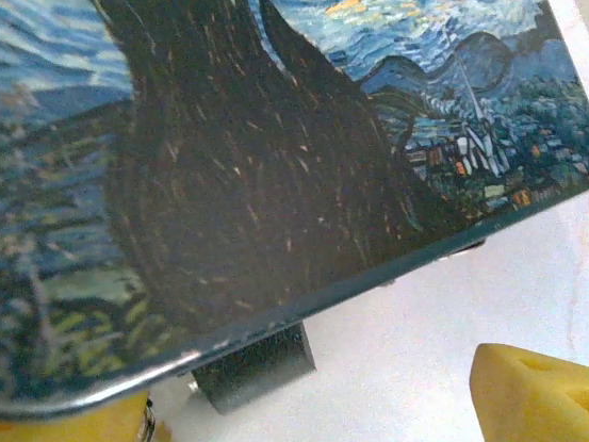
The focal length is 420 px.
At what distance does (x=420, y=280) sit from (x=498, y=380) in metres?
0.099

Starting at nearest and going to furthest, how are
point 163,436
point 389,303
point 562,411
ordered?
point 562,411 < point 163,436 < point 389,303

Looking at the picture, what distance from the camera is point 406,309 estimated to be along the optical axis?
0.171 m

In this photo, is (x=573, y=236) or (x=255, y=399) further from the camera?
(x=573, y=236)

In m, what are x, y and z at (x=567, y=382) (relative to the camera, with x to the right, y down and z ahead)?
(0.047, 0.028, 0.071)

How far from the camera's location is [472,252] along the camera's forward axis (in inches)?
8.12

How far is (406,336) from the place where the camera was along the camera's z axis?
0.167 m

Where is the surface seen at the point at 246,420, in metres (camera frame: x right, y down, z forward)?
(-0.014, 0.058, 0.123)

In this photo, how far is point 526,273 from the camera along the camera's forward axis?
0.229 m

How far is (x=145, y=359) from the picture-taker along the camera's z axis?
64mm

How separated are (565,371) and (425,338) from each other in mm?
100

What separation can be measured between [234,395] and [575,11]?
19.40 inches

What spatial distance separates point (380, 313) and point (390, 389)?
0.090ft

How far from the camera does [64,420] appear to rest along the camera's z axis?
0.061 m

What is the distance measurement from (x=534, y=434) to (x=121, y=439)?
0.256ft

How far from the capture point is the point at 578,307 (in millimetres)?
253

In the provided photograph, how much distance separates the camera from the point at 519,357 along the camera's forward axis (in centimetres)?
8.1

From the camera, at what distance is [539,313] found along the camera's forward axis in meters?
0.226

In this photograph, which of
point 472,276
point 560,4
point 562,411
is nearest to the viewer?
point 562,411

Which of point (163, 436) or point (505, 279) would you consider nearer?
point (163, 436)

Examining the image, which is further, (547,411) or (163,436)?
(163,436)

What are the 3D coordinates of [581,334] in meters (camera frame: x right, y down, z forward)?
(0.170, 0.068, 0.245)
